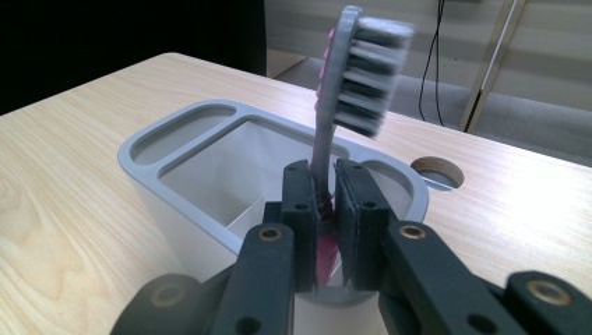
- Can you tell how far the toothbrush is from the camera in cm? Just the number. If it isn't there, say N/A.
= 8.3
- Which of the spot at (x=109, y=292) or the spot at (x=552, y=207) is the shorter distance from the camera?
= spot at (x=109, y=292)
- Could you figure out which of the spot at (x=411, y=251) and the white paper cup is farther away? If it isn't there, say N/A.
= N/A
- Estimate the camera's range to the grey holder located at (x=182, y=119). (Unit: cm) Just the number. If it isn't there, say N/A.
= 18.7
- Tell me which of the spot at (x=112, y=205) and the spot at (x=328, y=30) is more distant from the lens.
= spot at (x=328, y=30)
